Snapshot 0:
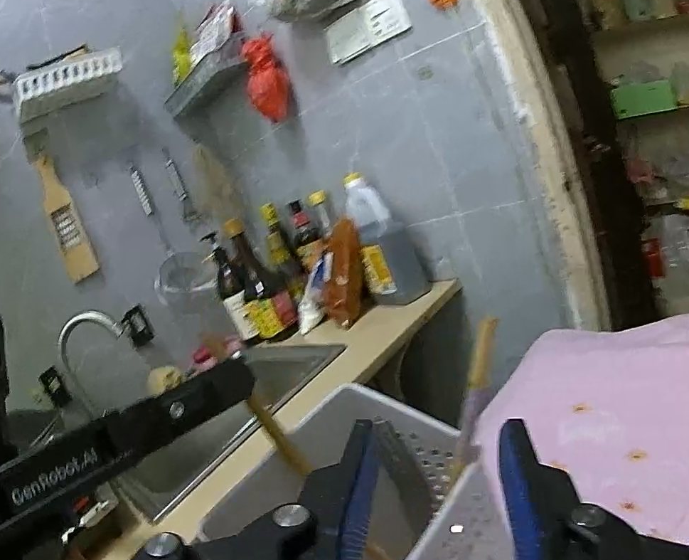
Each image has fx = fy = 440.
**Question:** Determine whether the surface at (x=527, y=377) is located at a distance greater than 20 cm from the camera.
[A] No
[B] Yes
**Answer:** B

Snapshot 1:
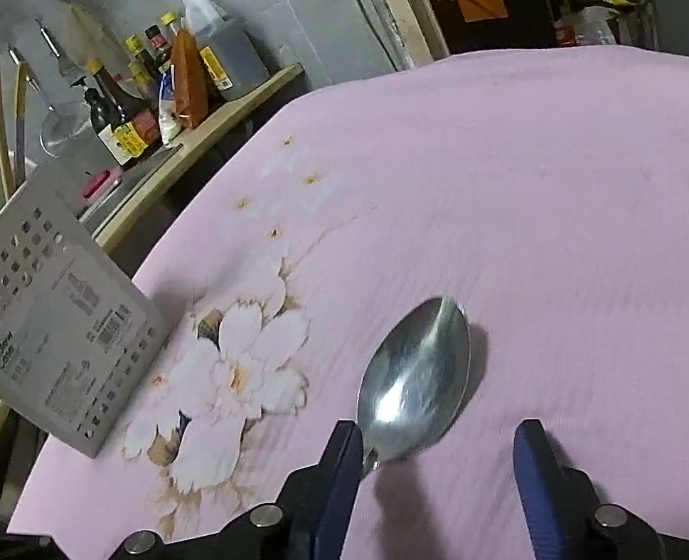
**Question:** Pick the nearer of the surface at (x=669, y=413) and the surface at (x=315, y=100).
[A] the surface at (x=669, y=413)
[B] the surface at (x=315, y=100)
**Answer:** A

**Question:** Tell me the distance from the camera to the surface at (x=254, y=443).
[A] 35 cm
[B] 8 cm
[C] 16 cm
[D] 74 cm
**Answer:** C

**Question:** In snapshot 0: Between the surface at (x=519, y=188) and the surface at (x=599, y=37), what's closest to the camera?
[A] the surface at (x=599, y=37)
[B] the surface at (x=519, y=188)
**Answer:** B

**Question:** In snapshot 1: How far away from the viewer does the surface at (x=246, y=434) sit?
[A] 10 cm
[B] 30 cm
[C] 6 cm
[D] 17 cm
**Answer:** D

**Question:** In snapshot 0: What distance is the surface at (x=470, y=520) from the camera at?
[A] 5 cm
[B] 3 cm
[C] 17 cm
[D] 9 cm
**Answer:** C

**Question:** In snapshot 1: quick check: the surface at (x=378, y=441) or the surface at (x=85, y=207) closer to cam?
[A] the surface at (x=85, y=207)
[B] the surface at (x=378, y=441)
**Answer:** B

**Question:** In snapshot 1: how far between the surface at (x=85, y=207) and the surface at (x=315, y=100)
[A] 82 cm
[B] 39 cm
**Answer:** A

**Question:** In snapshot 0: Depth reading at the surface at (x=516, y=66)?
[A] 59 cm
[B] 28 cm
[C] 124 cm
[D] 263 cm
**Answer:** A

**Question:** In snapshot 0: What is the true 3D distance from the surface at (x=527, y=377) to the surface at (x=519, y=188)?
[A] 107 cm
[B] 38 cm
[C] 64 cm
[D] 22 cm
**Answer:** B

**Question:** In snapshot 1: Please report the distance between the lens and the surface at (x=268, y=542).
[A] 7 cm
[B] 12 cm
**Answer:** A

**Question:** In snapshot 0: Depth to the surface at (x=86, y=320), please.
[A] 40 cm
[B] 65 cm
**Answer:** B

